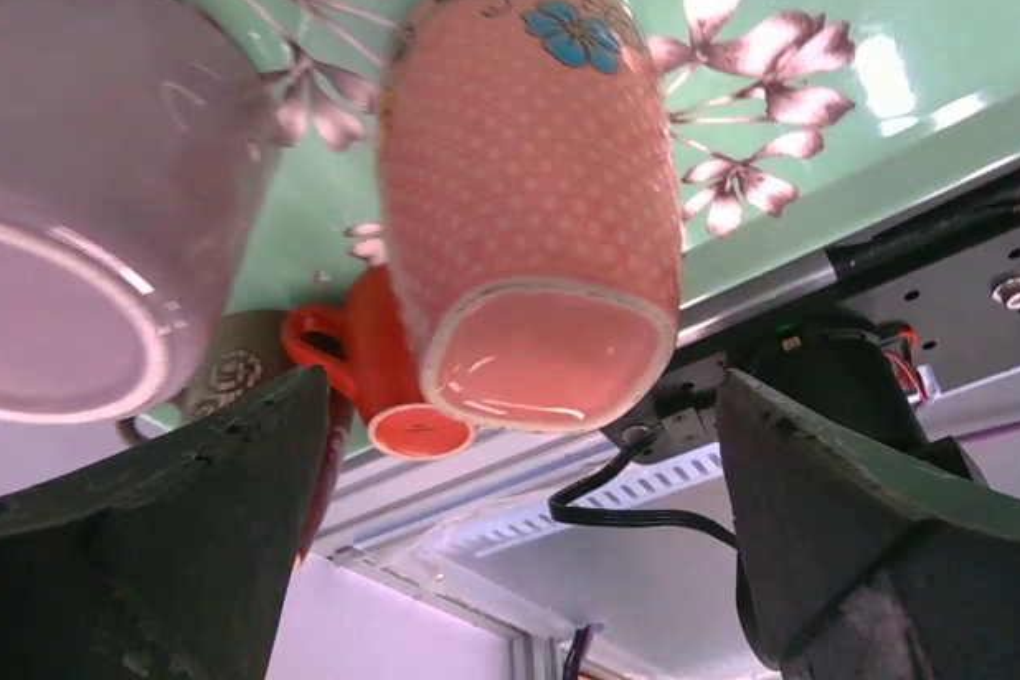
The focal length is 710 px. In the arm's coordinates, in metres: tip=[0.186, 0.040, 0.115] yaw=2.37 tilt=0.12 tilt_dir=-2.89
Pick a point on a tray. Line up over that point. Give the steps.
Tray: at (1004, 12)
Where the gripper would land: (517, 380)
Gap right in the picture ~ 0.148 m
Gap up in the picture ~ 0.033 m
Picture right, in the arm's axes = (cos(yaw), sin(yaw)) = (cos(2.37), sin(2.37)) = (-0.717, 0.697)
Picture up, in the arm's axes = (-sin(yaw), cos(yaw)) = (-0.697, -0.717)
Move = gap right * picture right + gap up * picture up = 0.148 * (-0.717, 0.697) + 0.033 * (-0.697, -0.717) = (-0.129, 0.079) m
Target = tip + move = (0.186, 0.040) + (-0.129, 0.079) = (0.057, 0.119) m
Length of the move = sqrt((-0.129)**2 + 0.079**2) = 0.151 m
Lined up already (within 0.02 m)? 0.151 >= 0.02, so no
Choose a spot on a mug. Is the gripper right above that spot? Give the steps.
Mug: at (415, 433)
Where the gripper would land: (517, 380)
Gap right in the picture ~ -0.035 m
Gap up in the picture ~ -0.093 m
Picture right, in the arm's axes = (cos(yaw), sin(yaw)) = (cos(2.37), sin(2.37)) = (-0.717, 0.697)
Picture up, in the arm's axes = (-sin(yaw), cos(yaw)) = (-0.697, -0.717)
Move = gap right * picture right + gap up * picture up = -0.035 * (-0.717, 0.697) + (-0.093) * (-0.697, -0.717) = (0.090, 0.042) m
Target = tip + move = (0.186, 0.040) + (0.090, 0.042) = (0.276, 0.082) m
Length of the move = sqrt(0.090**2 + 0.042**2) = 0.099 m
Lined up (within 0.02 m)? 0.099 >= 0.02, so no
